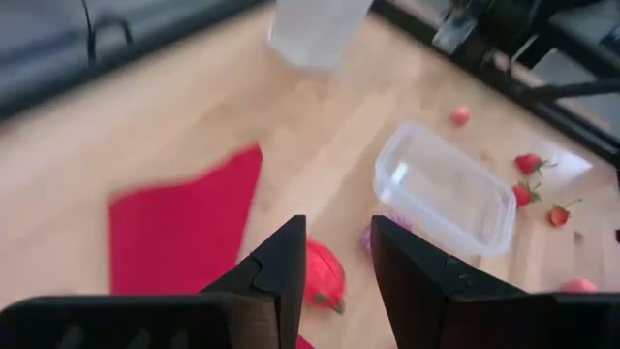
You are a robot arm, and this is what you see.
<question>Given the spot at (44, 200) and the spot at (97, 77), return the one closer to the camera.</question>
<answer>the spot at (44, 200)</answer>
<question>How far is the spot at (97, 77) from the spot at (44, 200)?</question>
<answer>6.4 in</answer>
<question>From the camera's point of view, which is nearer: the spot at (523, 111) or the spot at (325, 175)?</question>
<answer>the spot at (325, 175)</answer>
